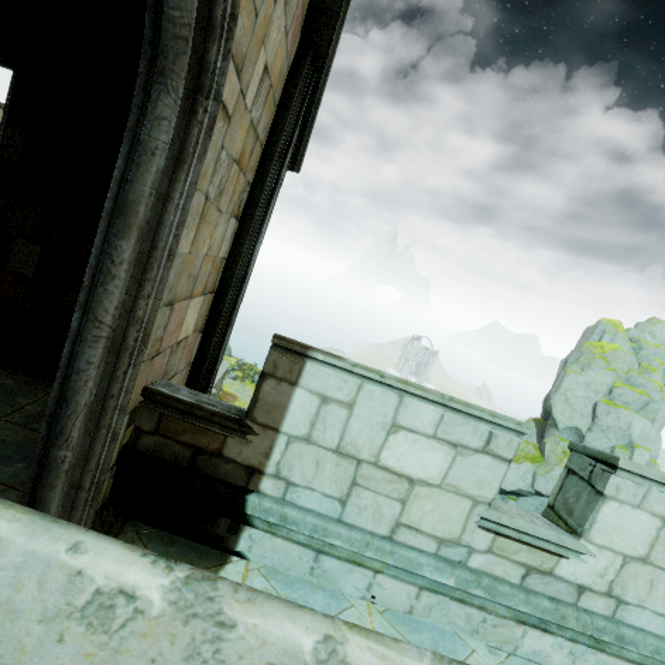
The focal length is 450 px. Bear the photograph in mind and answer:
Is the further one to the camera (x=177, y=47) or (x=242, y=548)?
(x=242, y=548)

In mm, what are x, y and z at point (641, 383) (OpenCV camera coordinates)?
(24689, 4079, 39658)

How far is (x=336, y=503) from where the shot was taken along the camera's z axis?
3907 millimetres

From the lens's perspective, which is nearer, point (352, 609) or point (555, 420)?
point (352, 609)

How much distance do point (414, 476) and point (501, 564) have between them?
1.09 meters

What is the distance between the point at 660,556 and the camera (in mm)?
4140

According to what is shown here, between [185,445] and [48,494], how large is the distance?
1.10 metres

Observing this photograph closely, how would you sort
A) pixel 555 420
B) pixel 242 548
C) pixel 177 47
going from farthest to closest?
pixel 555 420 > pixel 242 548 > pixel 177 47

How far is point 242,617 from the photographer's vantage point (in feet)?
2.69

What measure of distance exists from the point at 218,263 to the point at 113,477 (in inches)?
97.7

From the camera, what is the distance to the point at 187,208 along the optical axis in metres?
2.89

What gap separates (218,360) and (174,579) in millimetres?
5089

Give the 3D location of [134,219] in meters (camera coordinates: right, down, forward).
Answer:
(-1.23, -0.70, 2.65)

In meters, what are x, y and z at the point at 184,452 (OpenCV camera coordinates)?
(-1.29, 1.02, 3.75)

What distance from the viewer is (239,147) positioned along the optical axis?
160 inches

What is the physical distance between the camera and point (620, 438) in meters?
38.1

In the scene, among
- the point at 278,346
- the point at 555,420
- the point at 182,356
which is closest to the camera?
the point at 278,346

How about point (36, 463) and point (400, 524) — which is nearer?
point (36, 463)

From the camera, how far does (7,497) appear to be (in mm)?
3460

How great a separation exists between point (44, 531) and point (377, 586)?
3.85 meters

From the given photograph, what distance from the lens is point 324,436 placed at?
380cm

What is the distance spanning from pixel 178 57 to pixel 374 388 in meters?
2.69

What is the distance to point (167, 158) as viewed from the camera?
2706mm
